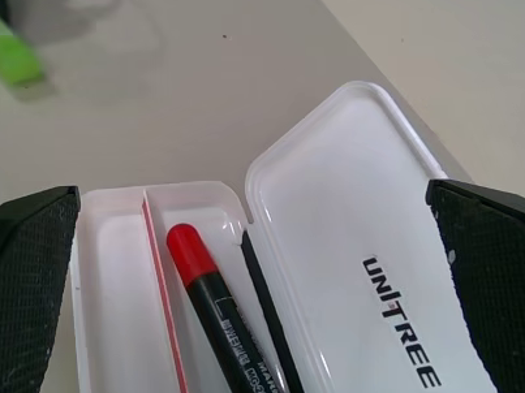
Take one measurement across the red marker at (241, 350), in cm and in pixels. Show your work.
Real size ≈ 1.7 cm
Opposite edges: (218, 361), (255, 344)
Size in pixels = √((255 - 218)² + (361 - 344)²) = 41 px
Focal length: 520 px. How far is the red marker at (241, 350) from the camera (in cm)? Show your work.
Distance from the camera = focal length · real size / size in pixels = 520 · 1.7 / 41 = 21.6 cm
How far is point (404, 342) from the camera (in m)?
0.20
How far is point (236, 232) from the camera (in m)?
0.28
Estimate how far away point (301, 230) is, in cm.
24.8
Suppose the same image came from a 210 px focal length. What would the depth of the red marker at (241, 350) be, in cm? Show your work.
Distance from the camera = focal length · real size / size in pixels = 210 · 1.7 / 41 = 8.7 cm
